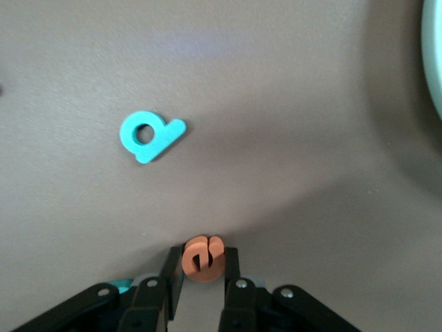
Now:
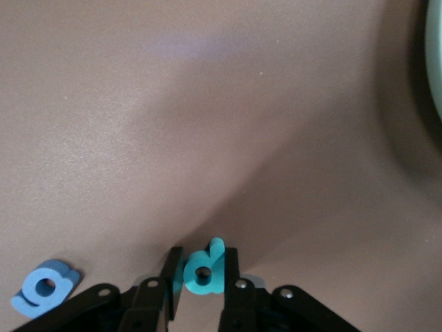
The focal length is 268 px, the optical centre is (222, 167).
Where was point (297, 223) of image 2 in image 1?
[246, 119]
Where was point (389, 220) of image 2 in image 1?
[339, 153]
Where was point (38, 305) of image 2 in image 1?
out of view
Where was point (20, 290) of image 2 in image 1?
out of view
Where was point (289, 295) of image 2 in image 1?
on the gripper
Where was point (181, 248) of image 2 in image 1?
on the gripper
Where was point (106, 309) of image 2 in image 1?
on the gripper
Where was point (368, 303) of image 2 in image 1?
[291, 235]
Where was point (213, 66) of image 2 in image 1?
out of view
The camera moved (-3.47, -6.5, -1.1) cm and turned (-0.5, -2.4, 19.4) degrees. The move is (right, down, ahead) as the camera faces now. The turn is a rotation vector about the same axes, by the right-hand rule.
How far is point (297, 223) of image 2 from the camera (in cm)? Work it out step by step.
Match in image 1: (246, 119)
Lens distortion: small
With the camera's turn undone = (246, 119) rotated by (0.5, 2.4, -19.4) degrees = (239, 109)
Parallax in y = 109 − 223 = -114 px
Pixels from centre = 109 − 167 = -58 px
Depth = (focal length × move down − pixels from centre × move ahead) ÷ parallax = (268 × (-6.5) − (-58) × (-1.1)) ÷ (-114) = (-1742 − 63.8) ÷ (-114) = -1805.8 ÷ (-114) = 15.8 cm
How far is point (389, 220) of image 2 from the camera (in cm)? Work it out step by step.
Match in image 1: (339, 153)
Lens distortion: small
With the camera's turn undone = (339, 153) rotated by (0.5, 2.4, -19.4) degrees = (341, 110)
Parallax in y = 110 − 220 = -110 px
Pixels from centre = 110 − 167 = -57 px
Depth = (focal length × move down − pixels from centre × move ahead) ÷ parallax = (268 × (-6.5) − (-57) × (-1.1)) ÷ (-110) = (-1742 − 62.7) ÷ (-110) = -1804.7 ÷ (-110) = 16.4 cm
